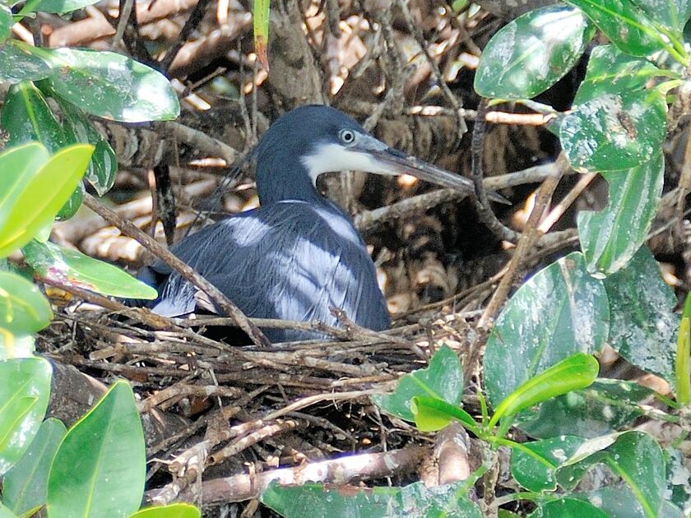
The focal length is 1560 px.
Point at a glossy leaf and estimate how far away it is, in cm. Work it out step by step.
Position in the image: (372, 501)
Edge pixels: (260, 499), (476, 505)
Size in the image = sqrt((476 - 260)^2 + (505 - 499)^2) = 216 px
Physical size: about 12.8 cm
Depth = focal length * physical size / size in the image = 1560 * 12.8 / 216 = 92.4 cm
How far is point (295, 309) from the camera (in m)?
1.326
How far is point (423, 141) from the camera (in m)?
1.613
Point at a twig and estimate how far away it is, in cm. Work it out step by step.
Position in the image: (178, 267)
Edge pixels: (85, 193), (268, 341)
Size in the image = sqrt((268 - 85)^2 + (341 - 193)^2) = 235 px
Physical size: about 16.1 cm
Depth = focal length * physical size / size in the image = 1560 * 16.1 / 235 = 106.9 cm
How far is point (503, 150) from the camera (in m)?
1.614
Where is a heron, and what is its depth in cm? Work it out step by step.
Position in the image: (294, 231)
Edge pixels: (164, 314), (386, 145)
Size in the image = sqrt((386 - 164)^2 + (314 - 145)^2) = 279 px
Physical size: about 24.7 cm
Depth = focal length * physical size / size in the image = 1560 * 24.7 / 279 = 138.1 cm
